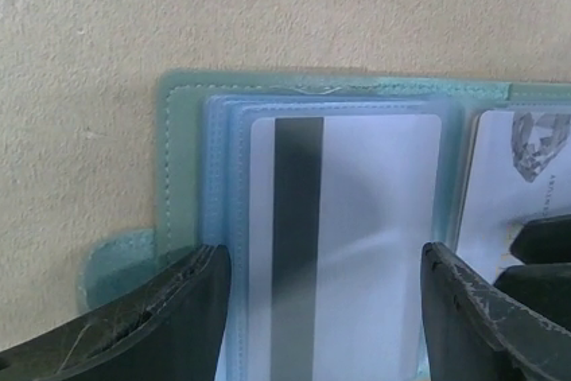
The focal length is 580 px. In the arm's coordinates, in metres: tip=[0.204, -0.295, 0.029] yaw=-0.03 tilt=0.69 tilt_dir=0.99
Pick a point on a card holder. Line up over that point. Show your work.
Card holder: pixel (326, 170)
Where the gripper would land: (303, 235)
Gap right in the picture ≈ 0.006 m
Gap up in the picture ≈ 0.018 m
Picture right, in the arm's axes = (cos(yaw), sin(yaw)) = (cos(-0.03), sin(-0.03)) = (1.000, -0.030)
Picture up, in the arm's axes = (-sin(yaw), cos(yaw)) = (0.030, 1.000)
Move = gap right * picture right + gap up * picture up = 0.006 * (1.000, -0.030) + 0.018 * (0.030, 1.000) = (0.007, 0.018) m
Goal = tip + move = (0.204, -0.295) + (0.007, 0.018) = (0.211, -0.277) m
Length of the move = sqrt(0.007^2 + 0.018^2) = 0.019 m
Lined up before moving (within 0.02 m)? 0.019 < 0.02, so yes
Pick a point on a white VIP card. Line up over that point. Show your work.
White VIP card: pixel (540, 146)
Where the gripper would land: (303, 235)
Gap right in the picture ≈ 0.080 m
Gap up in the picture ≈ 0.018 m
Picture right, in the arm's axes = (cos(yaw), sin(yaw)) = (cos(-0.03), sin(-0.03)) = (1.000, -0.030)
Picture up, in the arm's axes = (-sin(yaw), cos(yaw)) = (0.030, 1.000)
Move = gap right * picture right + gap up * picture up = 0.080 * (1.000, -0.030) + 0.018 * (0.030, 1.000) = (0.081, 0.016) m
Goal = tip + move = (0.204, -0.295) + (0.081, 0.016) = (0.285, -0.279) m
Length of the move = sqrt(0.081^2 + 0.016^2) = 0.083 m
Lined up before moving (within 0.02 m)? 0.083 >= 0.02, so no
